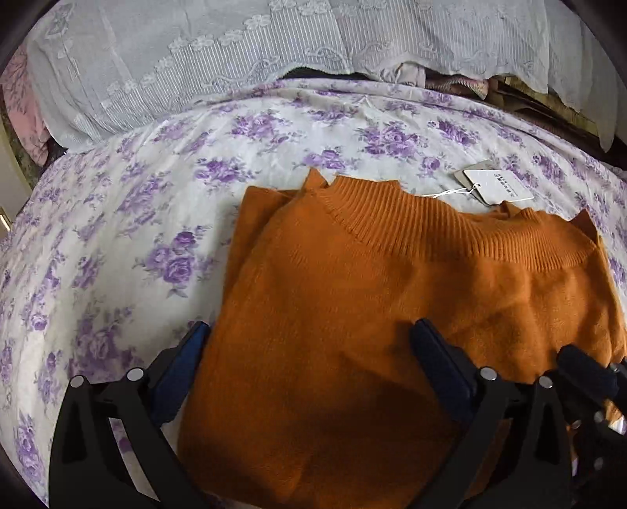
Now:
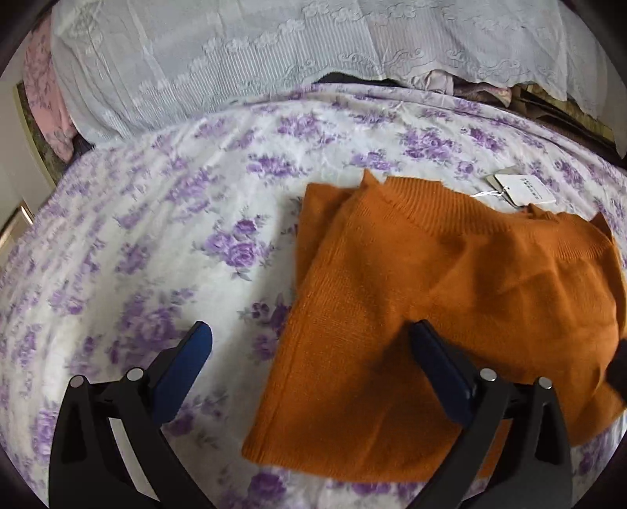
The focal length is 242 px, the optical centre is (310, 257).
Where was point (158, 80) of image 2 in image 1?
[126, 81]
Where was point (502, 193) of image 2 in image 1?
[471, 190]
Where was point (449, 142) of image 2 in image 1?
[414, 136]
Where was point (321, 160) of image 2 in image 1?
[272, 161]
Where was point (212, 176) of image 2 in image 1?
[163, 183]
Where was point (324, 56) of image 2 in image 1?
[290, 51]
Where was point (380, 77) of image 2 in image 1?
[348, 71]
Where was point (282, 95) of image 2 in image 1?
[244, 93]
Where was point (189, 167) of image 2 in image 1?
[144, 174]
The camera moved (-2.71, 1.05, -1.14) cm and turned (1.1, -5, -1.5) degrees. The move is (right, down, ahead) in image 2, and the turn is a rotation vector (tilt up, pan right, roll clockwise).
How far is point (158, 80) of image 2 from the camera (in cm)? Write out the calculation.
Match in image 1: (126, 81)
Lens distortion: too large to triangulate
Estimated depth ≈ 38.8 cm
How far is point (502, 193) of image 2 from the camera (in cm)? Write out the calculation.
Match in image 1: (471, 190)
Lens distortion: too large to triangulate
Estimated depth ≈ 18.0 cm
